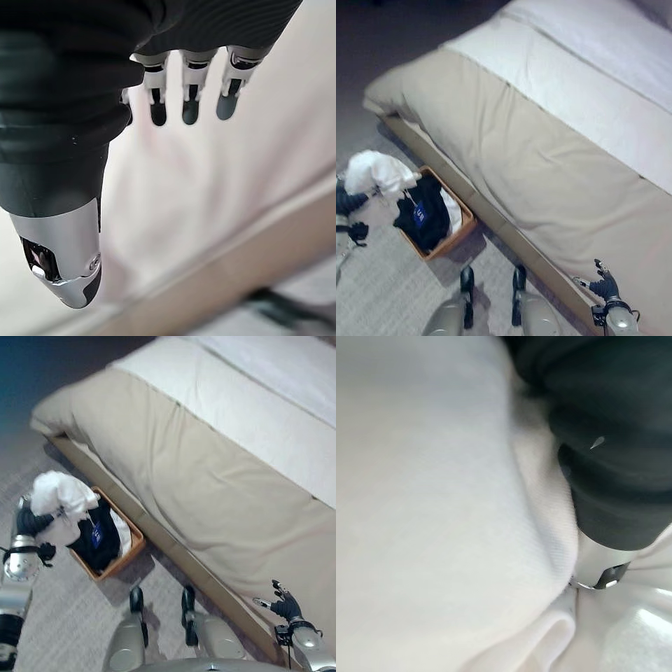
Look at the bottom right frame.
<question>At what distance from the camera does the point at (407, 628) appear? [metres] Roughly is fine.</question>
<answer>0.08 metres.</answer>
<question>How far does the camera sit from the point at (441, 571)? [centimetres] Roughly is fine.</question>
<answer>Approximately 9 centimetres.</answer>
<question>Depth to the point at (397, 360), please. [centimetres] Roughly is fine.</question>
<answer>I'd say 9 centimetres.</answer>
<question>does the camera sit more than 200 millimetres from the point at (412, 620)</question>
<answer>no</answer>
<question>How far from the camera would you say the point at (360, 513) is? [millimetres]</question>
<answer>Roughly 75 millimetres from the viewpoint.</answer>
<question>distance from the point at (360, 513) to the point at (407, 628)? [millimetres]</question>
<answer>Looks like 48 millimetres.</answer>
